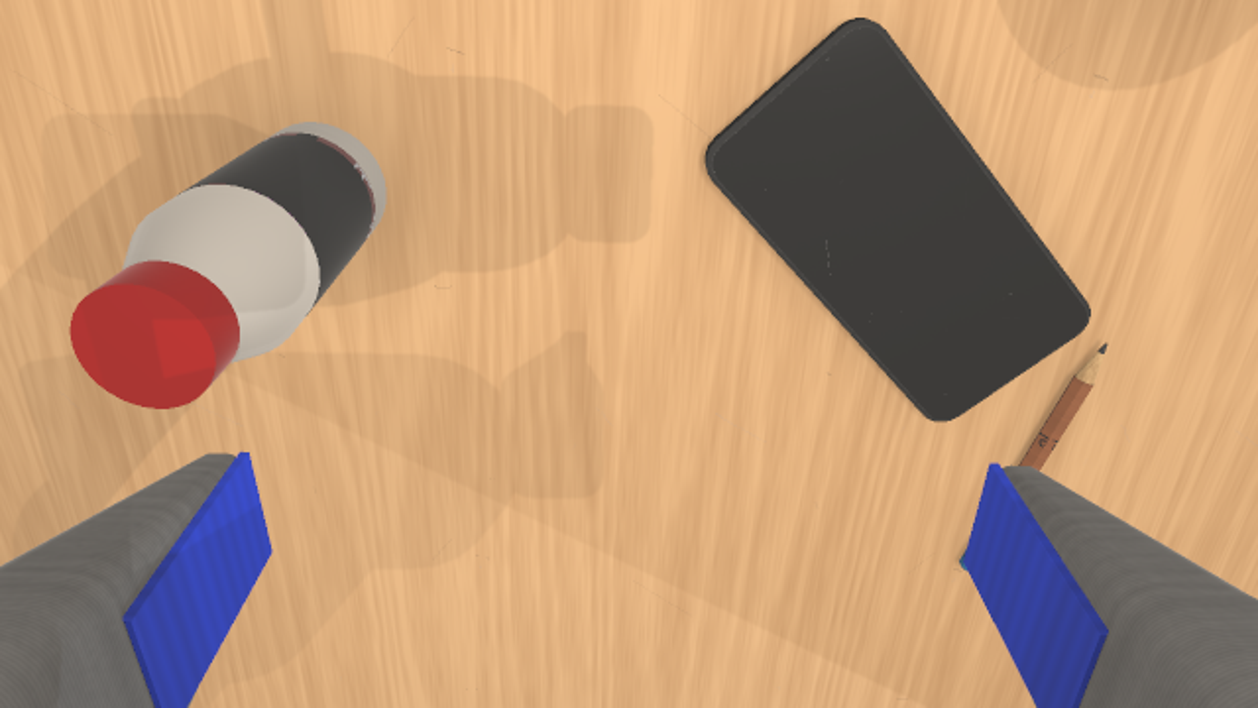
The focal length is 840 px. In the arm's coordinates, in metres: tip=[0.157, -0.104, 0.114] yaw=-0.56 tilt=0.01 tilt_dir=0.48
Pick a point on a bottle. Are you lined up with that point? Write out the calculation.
Bottle: at (230, 266)
Where the gripper would land: (623, 135)
Gap right in the image ≈ -0.090 m
Gap up in the image ≈ -0.008 m
Image right, in the arm's axes = (cos(yaw), sin(yaw)) = (cos(-0.56), sin(-0.56)) = (0.847, -0.531)
Image up, in the arm's axes = (-sin(yaw), cos(yaw)) = (0.531, 0.847)
Move = gap right × image right + gap up × image up = -0.090 × (0.847, -0.531) + (-0.008) × (0.531, 0.847) = (-0.080, 0.041) m
New position = tip + move = (0.157, -0.104) + (-0.080, 0.041) = (0.077, -0.063) m
Distance to move = √((-0.080)² + 0.041²) = 0.090 m
Lined up (within 0.02 m)? 0.090 ≥ 0.02, so no
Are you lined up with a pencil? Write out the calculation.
Pencil: at (1060, 415)
Where the gripper would land: (623, 135)
Gap right in the image ≈ 0.168 m
Gap up in the image ≈ -0.101 m
Image right, in the arm's axes = (cos(yaw), sin(yaw)) = (cos(-0.56), sin(-0.56)) = (0.847, -0.531)
Image up, in the arm's axes = (-sin(yaw), cos(yaw)) = (0.531, 0.847)
Move = gap right × image right + gap up × image up = 0.168 × (0.847, -0.531) + (-0.101) × (0.531, 0.847) = (0.089, -0.175) m
New position = tip + move = (0.157, -0.104) + (0.089, -0.175) = (0.246, -0.279) m
Distance to move = √(0.089² + (-0.175)²) = 0.196 m
Lined up (within 0.02 m)? 0.196 ≥ 0.02, so no
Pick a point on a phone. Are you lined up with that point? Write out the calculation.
Phone: at (897, 223)
Where the gripper would land: (623, 135)
Gap right in the image ≈ 0.093 m
Gap up in the image ≈ -0.026 m
Image right, in the arm's axes = (cos(yaw), sin(yaw)) = (cos(-0.56), sin(-0.56)) = (0.847, -0.531)
Image up, in the arm's axes = (-sin(yaw), cos(yaw)) = (0.531, 0.847)
Move = gap right × image right + gap up × image up = 0.093 × (0.847, -0.531) + (-0.026) × (0.531, 0.847) = (0.065, -0.071) m
New position = tip + move = (0.157, -0.104) + (0.065, -0.071) = (0.222, -0.175) m
Distance to move = √(0.065² + (-0.071)²) = 0.096 m
Lined up (within 0.02 m)? 0.096 ≥ 0.02, so no
